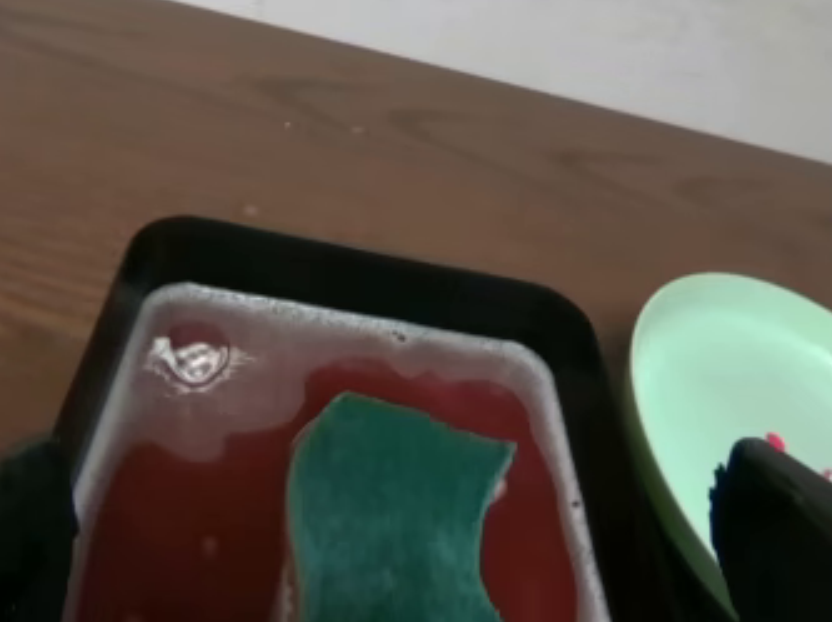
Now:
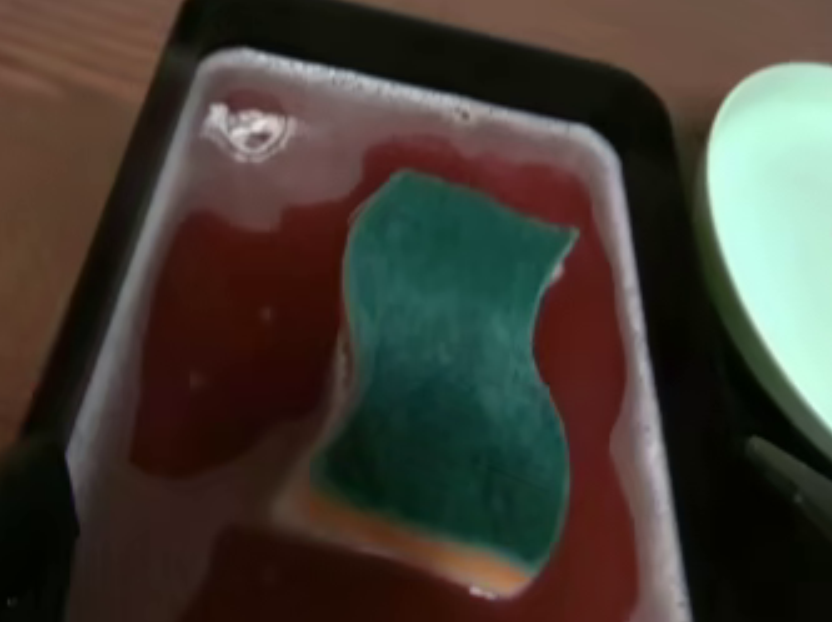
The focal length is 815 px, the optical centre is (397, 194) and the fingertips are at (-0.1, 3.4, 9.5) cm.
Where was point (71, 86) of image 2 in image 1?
[18, 324]
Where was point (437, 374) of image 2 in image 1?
[384, 601]
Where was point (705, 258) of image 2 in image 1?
[638, 460]
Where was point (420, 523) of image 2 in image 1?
out of view
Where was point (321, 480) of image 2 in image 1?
out of view
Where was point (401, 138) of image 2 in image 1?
[340, 362]
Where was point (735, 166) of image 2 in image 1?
[658, 371]
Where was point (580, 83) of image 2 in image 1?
[509, 302]
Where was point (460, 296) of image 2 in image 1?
[404, 516]
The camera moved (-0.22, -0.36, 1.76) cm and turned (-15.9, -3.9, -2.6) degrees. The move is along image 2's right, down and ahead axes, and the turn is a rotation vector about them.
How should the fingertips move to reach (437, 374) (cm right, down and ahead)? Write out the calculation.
Same point in image 1: (384, 601)
Lens distortion: small, but the point shifts too little to triangulate reliably
Estimated depth ≈ 23.0 cm
Right of the camera = (x − centre x) × depth ÷ focal length = (437 − 397) × 23.0 ÷ 815 = 1.1 cm
Down from the camera = (y − centre y) × depth ÷ focal length = (374 − 194) × 23.0 ÷ 815 = 5.1 cm
From the fingertips = (right, down, depth) − fingertips = (1.1, 5.1, 23.0) − (-0.1, 3.4, 9.5) = (1.2, 1.7, 13.5) cm
Between the fingers? no
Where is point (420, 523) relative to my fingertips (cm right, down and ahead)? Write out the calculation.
Same point in image 1: out of view, so can't triangulate
Estimated depth ≈ 21.2 cm
Right of the camera = (x − centre x) × depth ÷ focal length = (420 − 397) × 21.2 ÷ 815 = 0.6 cm
Down from the camera = (y − centre y) × depth ÷ focal length = (523 − 194) × 21.2 ÷ 815 = 8.6 cm
From the fingertips = (right, down, depth) − fingertips = (0.6, 8.6, 21.2) − (-0.1, 3.4, 9.5) = (0.7, 5.2, 11.7) cm
Between the fingers? no
